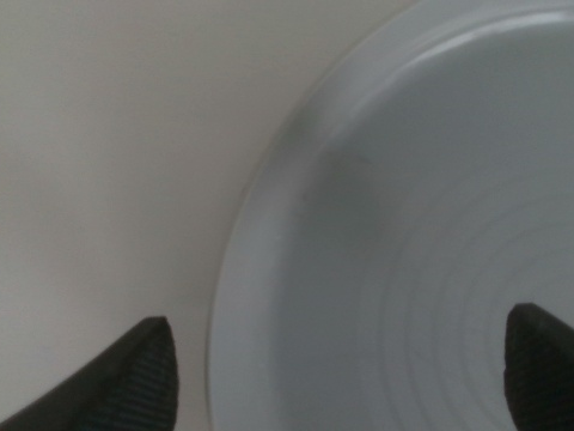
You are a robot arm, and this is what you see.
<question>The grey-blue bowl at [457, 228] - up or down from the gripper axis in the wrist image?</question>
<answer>Up.</answer>
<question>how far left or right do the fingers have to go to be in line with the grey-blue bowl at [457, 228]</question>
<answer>Right by 3.3 centimetres.</answer>
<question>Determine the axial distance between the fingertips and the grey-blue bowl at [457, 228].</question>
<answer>4.2 centimetres.</answer>
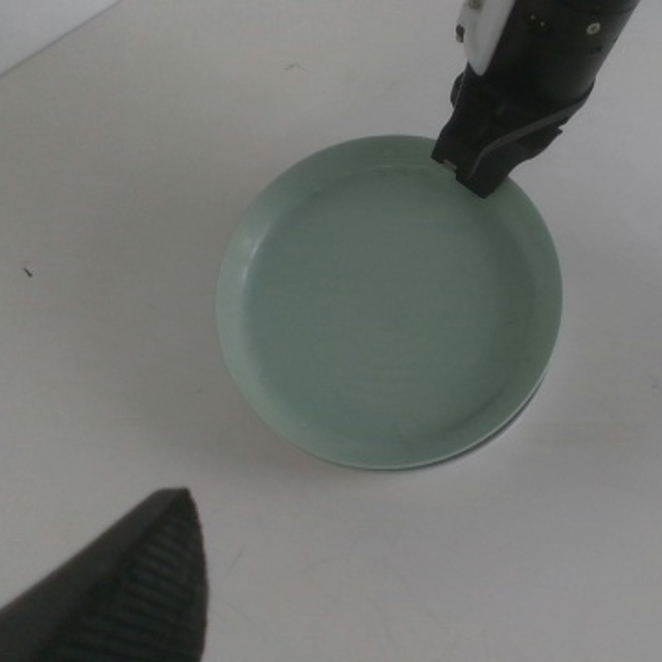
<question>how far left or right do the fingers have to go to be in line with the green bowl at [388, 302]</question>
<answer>Left by 2.9 centimetres.</answer>
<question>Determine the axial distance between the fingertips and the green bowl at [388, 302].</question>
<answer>32.6 centimetres.</answer>
